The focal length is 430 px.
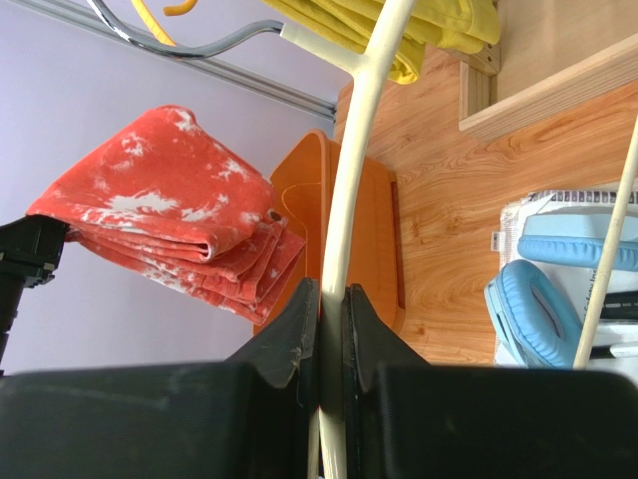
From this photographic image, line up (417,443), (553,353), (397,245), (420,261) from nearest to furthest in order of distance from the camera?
(417,443) < (553,353) < (420,261) < (397,245)

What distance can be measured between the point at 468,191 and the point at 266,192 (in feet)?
0.96

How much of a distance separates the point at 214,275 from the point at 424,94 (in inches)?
19.46

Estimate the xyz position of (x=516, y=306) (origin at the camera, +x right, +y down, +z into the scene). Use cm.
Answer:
(18.8, 6.3, 39.8)

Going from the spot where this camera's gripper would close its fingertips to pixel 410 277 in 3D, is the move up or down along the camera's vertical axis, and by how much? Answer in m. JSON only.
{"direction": "down", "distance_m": 0.045}

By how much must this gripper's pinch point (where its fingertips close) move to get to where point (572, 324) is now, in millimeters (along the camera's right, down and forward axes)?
(251, 69, 270)

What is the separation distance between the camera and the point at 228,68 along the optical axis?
1.02 m

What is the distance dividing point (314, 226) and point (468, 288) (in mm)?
431

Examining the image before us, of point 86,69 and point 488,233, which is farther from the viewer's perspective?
point 86,69

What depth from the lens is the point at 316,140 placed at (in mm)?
764

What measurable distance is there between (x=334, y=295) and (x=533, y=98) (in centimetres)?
48.3

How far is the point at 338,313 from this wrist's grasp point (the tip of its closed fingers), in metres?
0.04

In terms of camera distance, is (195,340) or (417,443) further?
(195,340)

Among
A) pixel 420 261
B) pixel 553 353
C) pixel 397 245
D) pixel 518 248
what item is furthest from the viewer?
pixel 397 245

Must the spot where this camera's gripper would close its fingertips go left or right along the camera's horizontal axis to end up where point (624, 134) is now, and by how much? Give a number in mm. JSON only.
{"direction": "right", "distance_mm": 318}

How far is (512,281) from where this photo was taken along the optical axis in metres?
0.41

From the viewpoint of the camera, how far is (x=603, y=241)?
1.130 feet

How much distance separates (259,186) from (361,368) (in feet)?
1.72

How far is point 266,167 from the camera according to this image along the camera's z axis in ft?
3.45

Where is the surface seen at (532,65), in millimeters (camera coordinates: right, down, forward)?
(284, -231, 552)

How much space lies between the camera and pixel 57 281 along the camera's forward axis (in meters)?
0.81

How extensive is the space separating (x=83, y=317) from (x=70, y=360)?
7.9 centimetres

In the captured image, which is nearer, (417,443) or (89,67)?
(417,443)

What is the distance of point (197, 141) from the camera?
579 mm

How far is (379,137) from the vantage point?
875mm

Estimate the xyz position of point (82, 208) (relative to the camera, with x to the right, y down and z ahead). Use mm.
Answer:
(-268, -35, 495)

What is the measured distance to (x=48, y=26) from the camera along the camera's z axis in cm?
86.7
